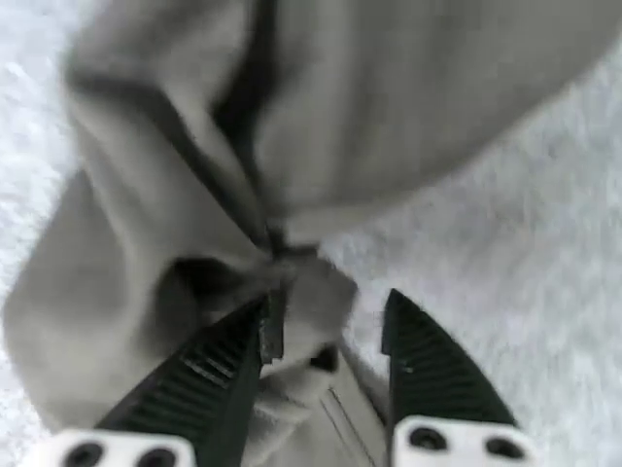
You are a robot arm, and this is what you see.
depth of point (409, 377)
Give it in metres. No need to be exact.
Looks like 0.09 m.

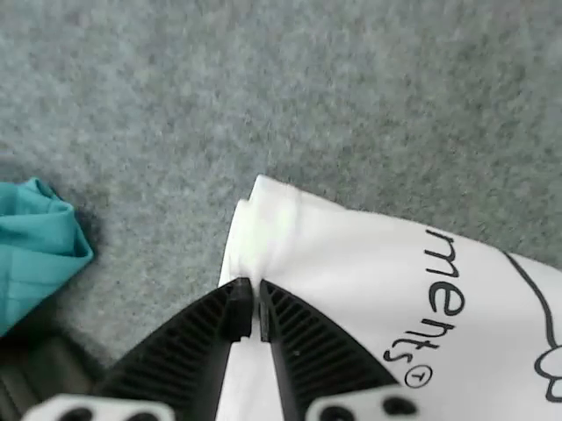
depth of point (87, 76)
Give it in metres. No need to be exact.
Looks like 0.16 m.

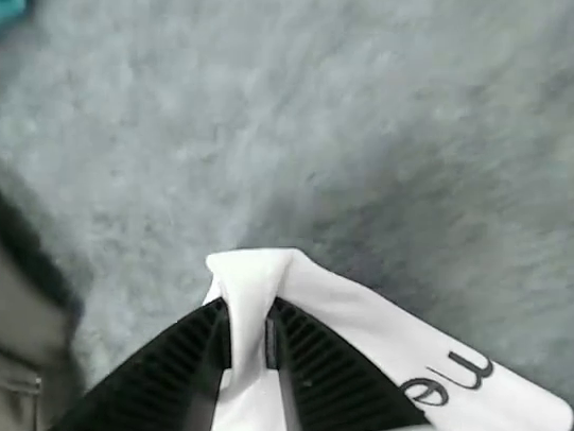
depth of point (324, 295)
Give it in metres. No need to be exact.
Looks like 0.13 m.

